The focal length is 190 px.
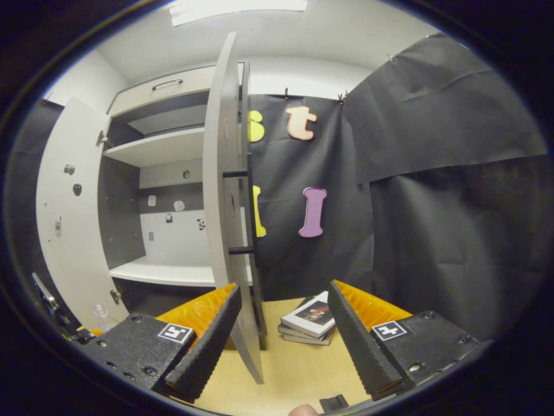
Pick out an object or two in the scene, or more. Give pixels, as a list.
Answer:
- black bar handle (251, 212)
- wooden table (290, 364)

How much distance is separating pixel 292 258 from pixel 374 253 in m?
0.447

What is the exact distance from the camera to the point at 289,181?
3.137 feet

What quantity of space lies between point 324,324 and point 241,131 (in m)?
0.703

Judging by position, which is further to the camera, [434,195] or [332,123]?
[332,123]

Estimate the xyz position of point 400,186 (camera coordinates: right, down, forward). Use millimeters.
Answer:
(503, -103, 625)

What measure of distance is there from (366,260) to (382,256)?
0.144 metres

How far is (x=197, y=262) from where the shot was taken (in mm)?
654

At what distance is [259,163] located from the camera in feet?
3.111

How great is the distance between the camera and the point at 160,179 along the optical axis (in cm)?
64.4

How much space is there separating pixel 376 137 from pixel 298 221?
626 millimetres

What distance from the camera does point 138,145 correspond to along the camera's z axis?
0.412m

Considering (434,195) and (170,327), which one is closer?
(170,327)

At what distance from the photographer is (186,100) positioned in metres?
0.449

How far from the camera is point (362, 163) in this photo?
0.880 m

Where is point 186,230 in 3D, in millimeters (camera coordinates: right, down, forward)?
(-354, 97, 657)

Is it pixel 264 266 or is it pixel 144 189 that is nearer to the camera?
pixel 144 189

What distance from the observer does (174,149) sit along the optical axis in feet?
1.681
